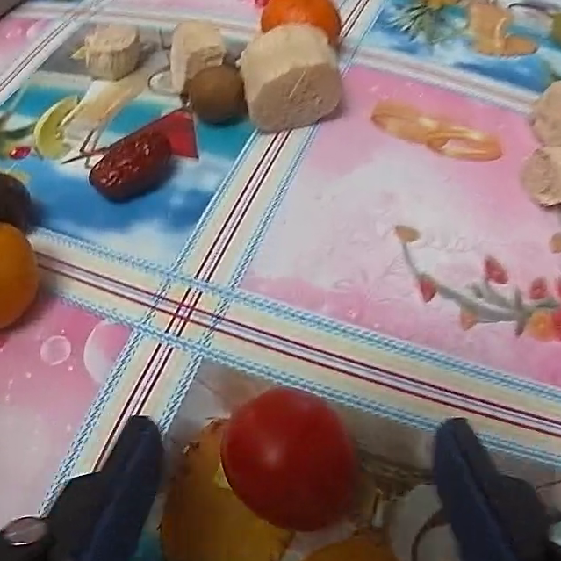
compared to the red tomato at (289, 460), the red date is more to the left in this shot.
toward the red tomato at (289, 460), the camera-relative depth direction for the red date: closer
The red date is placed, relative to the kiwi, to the left in this shot.
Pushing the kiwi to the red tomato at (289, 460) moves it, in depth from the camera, closer
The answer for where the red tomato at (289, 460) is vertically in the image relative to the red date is down.
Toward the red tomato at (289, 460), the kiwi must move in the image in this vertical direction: down.
